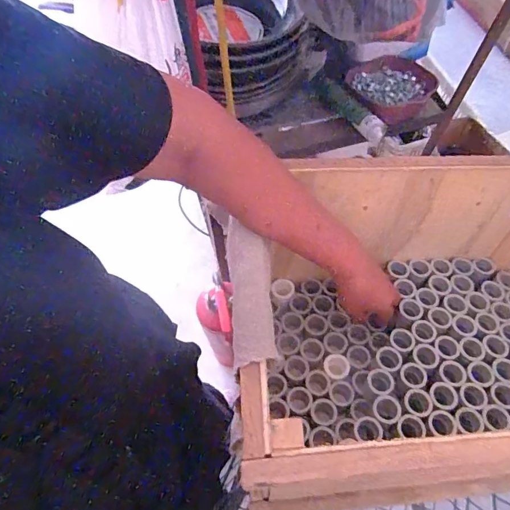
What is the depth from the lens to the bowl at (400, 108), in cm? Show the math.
Edges: (364, 61), (418, 115)
Actual size across the view ≈ 17.9 cm
Size in the image = √((418 - 364)² + (115 - 61)²) = 76 px
Focal length ≈ 410 px
Depth = focal length · actual size / size in the image = 410 · 17.9 / 76 = 96.6 cm
